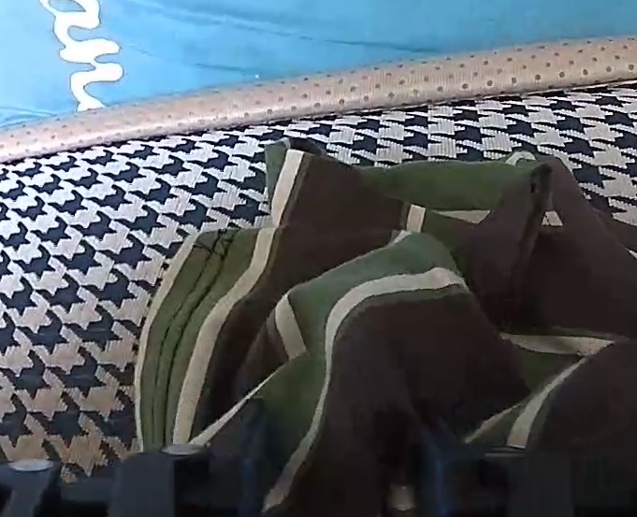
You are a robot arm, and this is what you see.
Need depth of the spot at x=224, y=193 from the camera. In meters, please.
0.320 m.
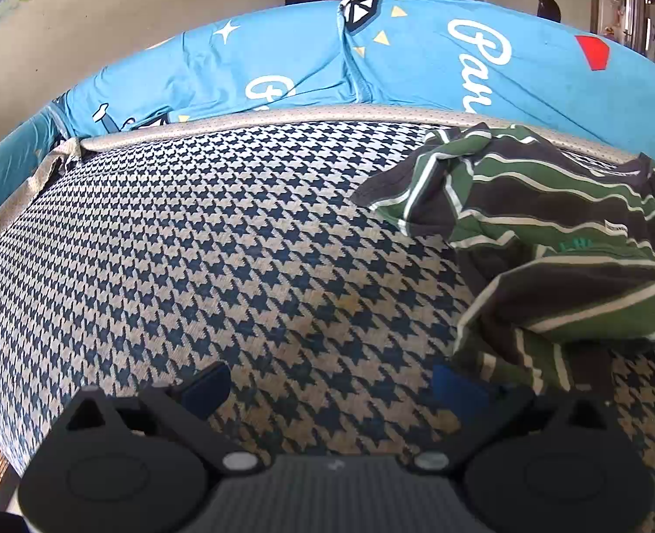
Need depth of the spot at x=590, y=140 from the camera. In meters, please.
0.298 m.
